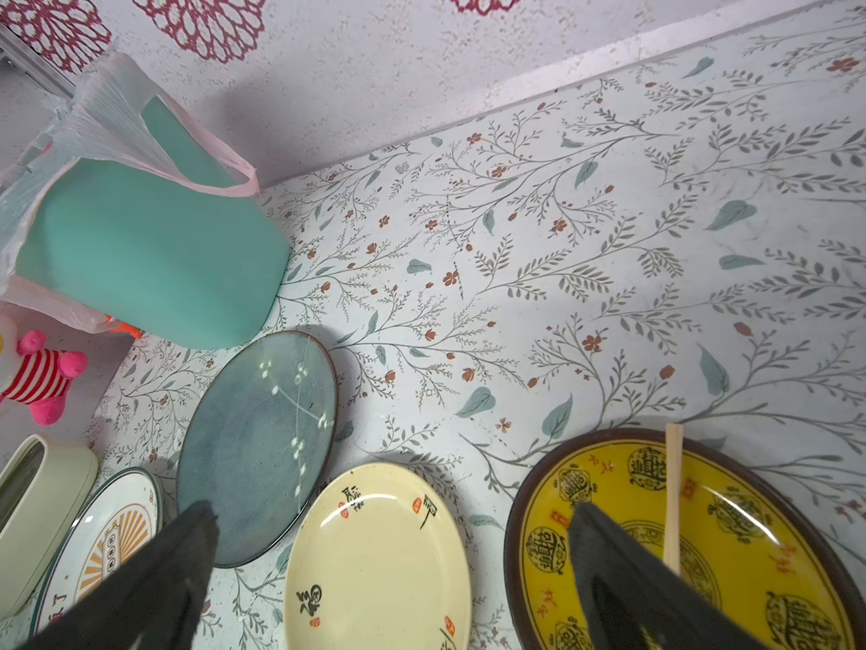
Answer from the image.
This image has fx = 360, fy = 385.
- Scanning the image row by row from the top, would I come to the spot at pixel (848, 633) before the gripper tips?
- no
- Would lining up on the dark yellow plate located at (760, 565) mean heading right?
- yes
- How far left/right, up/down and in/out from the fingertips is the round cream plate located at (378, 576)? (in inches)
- left: 0.5 inches, down: 7.6 inches, forward: 3.9 inches
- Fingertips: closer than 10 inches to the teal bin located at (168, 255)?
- no
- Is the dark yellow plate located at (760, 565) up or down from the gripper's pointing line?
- down
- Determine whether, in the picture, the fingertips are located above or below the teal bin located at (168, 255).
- below
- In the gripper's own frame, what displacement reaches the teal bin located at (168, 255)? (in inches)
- left: 9.4 inches, down: 1.0 inches, forward: 11.8 inches
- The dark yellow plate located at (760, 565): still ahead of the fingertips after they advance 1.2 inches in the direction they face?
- yes
